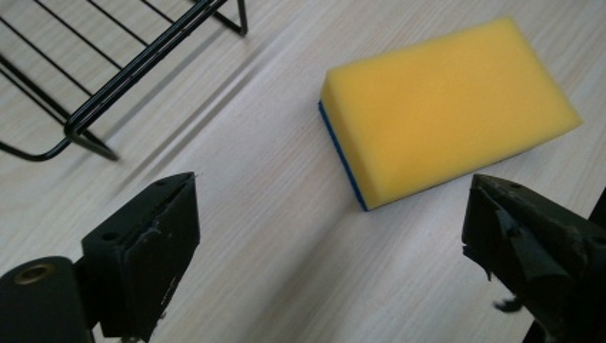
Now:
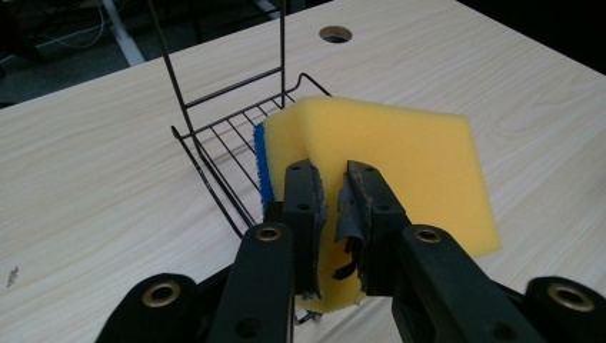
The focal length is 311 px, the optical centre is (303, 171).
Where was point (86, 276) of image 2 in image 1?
out of view
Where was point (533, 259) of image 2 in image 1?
[407, 25]
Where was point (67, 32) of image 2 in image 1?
out of view
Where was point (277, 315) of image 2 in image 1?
on the gripper
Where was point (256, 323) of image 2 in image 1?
on the gripper
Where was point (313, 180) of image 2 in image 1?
on the gripper
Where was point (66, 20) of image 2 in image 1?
out of view
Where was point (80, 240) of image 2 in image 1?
out of view
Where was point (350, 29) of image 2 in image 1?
out of view
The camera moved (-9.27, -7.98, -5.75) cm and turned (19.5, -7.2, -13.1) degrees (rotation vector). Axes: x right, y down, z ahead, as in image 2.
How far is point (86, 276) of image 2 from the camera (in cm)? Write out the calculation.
In image 1: out of view, so can't triangulate
Depth by eye ≈ 24.6 cm
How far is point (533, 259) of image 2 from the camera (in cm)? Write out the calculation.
In image 1: (407, 25)
Lens distortion: small
With the camera's turn undone = (407, 25) rotated by (-19.5, 7.2, 13.1) degrees = (460, 165)
Disparity in y = 165 - 259 = -94 px
Pixels from centre = 165 - 171 = -6 px
Depth = (focal length · move down - pixels from centre · move ahead) / disparity = (311 · (-7.98) - (-6) · (-5.75)) / (-94) = (-2481.78 - 34.5) / (-94) = -2516.28 / (-94) = 26.8 cm
